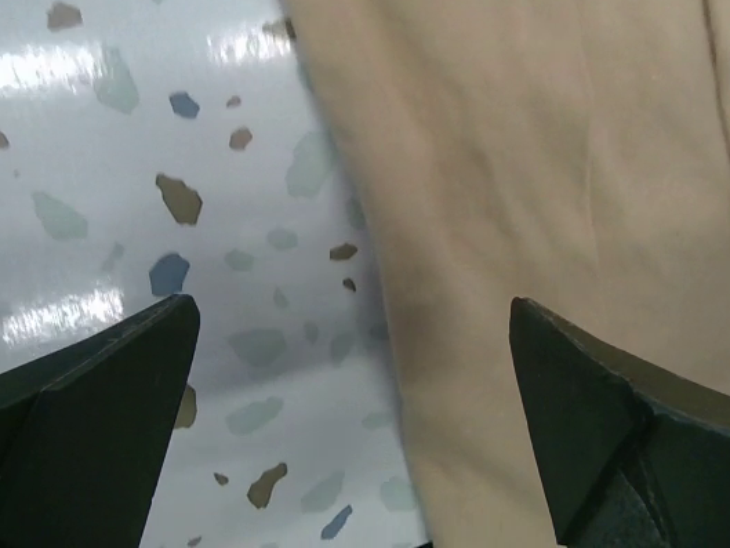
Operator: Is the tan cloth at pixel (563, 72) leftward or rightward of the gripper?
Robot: Right, as far as I can tell.
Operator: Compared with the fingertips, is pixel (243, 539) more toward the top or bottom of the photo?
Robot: Pixel (243, 539) is closer to the bottom edge than the fingertips.
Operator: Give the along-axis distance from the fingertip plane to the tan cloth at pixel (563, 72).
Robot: 10.1 cm ahead.
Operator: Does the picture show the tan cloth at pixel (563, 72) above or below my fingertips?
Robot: The tan cloth at pixel (563, 72) appears above the fingertips in the picture.
